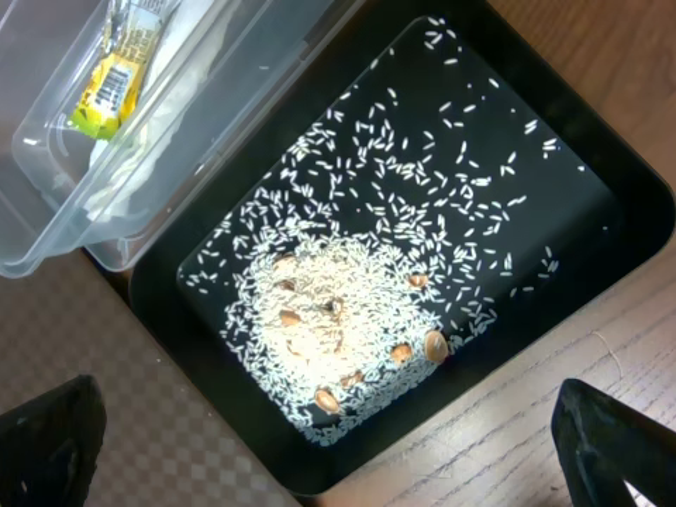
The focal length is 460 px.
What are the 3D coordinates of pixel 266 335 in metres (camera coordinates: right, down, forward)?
(-0.049, 0.057, 0.313)

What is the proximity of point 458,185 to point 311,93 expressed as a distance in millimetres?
106

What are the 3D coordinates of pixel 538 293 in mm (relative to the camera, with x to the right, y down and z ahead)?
(115, 23, 267)

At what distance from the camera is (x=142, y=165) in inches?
10.67

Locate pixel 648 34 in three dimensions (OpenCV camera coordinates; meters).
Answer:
(0.159, -0.113, 0.237)

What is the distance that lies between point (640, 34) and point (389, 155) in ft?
0.46

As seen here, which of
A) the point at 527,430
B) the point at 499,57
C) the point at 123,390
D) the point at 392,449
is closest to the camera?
the point at 499,57

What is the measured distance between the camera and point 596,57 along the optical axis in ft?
0.80

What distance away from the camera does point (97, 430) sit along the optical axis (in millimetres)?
95

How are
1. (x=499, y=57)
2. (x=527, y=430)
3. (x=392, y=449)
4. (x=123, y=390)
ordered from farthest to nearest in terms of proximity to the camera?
(x=123, y=390), (x=392, y=449), (x=527, y=430), (x=499, y=57)

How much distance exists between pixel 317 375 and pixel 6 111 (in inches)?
10.52

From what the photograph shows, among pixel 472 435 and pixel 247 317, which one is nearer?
pixel 472 435

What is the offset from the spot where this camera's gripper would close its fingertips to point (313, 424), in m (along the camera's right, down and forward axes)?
(-0.014, 0.084, 0.221)

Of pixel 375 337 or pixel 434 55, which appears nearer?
pixel 434 55

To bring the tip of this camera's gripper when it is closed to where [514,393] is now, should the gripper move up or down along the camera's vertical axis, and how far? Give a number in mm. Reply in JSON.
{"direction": "down", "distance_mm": 51}

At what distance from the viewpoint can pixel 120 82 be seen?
277 millimetres

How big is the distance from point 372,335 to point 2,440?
0.783 feet

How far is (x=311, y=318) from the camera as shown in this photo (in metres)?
0.30

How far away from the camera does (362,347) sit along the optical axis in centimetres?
29.7

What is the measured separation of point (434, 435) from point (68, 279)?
0.29m

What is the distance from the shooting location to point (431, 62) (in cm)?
26.5

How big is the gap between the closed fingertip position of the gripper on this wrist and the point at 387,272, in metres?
0.20

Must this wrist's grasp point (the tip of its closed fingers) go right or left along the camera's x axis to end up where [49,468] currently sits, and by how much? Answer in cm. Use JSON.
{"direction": "left", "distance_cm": 4.7}

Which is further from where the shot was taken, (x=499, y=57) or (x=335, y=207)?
(x=335, y=207)

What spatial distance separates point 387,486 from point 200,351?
15.9 cm

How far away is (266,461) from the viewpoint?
0.31m

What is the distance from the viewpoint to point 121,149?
0.22 metres
